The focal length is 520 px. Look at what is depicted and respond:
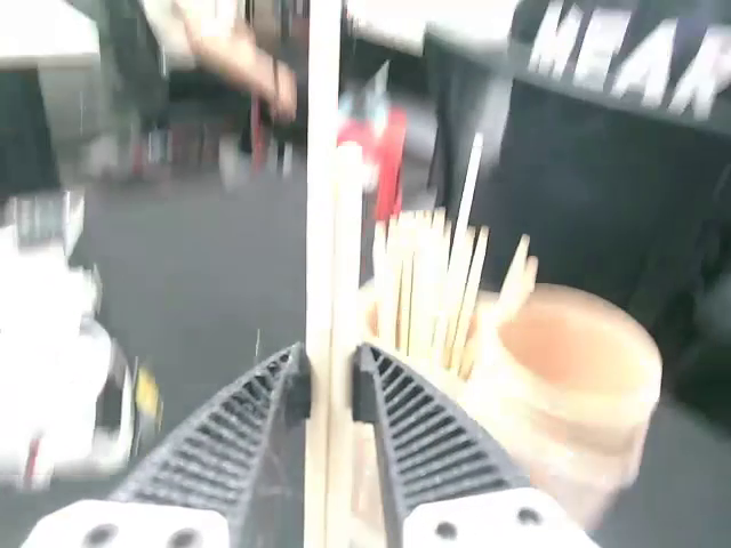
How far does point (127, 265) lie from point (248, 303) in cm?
12.7

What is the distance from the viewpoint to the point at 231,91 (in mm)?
1732

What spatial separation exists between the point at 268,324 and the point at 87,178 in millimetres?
1644

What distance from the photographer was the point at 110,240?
0.522 metres

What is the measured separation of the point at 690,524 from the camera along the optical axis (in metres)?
0.344

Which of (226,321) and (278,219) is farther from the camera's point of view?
(278,219)

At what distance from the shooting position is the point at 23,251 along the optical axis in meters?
0.497

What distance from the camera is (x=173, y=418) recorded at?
0.370 metres

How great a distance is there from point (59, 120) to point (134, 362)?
1.952m

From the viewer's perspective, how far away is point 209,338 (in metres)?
0.431

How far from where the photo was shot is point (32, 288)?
0.459 meters

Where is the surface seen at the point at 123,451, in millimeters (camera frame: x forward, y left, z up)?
(347, 156, -123)

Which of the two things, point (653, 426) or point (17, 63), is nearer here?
point (653, 426)

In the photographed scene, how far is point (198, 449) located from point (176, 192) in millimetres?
558

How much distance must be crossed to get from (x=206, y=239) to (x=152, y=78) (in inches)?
50.39

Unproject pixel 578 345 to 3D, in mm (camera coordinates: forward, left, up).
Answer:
(263, -111, -40)

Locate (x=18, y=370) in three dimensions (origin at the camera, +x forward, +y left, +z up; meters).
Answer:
(0.389, 0.254, -0.078)

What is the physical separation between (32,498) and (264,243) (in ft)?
0.966

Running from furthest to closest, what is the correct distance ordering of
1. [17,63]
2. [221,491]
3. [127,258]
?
[17,63], [127,258], [221,491]

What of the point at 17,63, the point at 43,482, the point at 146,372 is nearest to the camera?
the point at 43,482

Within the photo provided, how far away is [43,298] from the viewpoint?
0.450 metres

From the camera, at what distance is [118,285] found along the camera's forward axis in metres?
0.471
